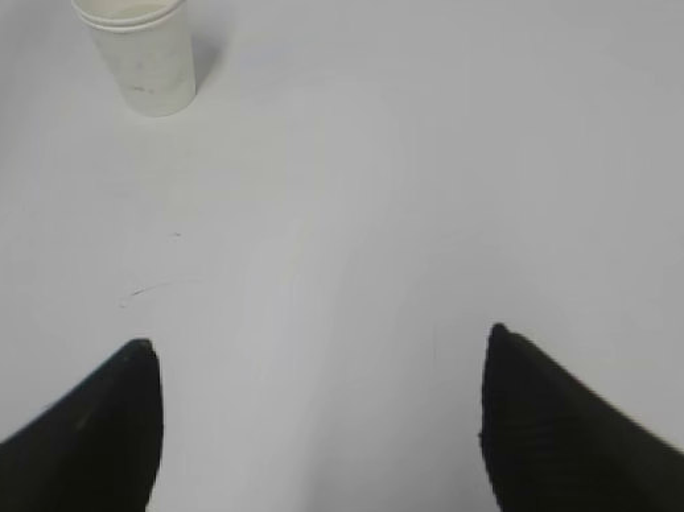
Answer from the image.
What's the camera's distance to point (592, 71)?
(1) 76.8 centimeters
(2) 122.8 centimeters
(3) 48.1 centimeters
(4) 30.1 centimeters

3

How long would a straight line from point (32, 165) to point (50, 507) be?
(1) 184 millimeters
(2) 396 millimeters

2

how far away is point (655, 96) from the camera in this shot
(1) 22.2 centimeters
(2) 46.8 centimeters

2

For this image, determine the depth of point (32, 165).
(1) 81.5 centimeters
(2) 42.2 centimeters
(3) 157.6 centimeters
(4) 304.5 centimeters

2

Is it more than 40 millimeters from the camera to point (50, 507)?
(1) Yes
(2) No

1

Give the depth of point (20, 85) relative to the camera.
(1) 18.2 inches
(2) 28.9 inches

1

